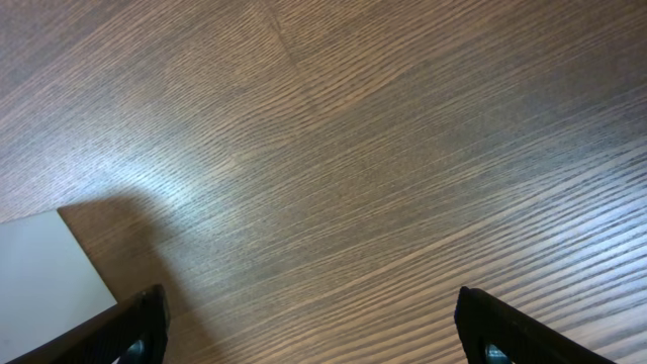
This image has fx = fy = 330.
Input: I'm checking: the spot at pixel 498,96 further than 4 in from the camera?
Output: yes
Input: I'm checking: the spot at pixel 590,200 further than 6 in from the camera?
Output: yes
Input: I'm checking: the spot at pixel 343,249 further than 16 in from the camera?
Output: no
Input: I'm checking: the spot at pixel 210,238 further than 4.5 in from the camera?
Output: yes
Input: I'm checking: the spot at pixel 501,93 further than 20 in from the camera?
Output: no
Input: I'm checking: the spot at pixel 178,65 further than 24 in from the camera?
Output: no
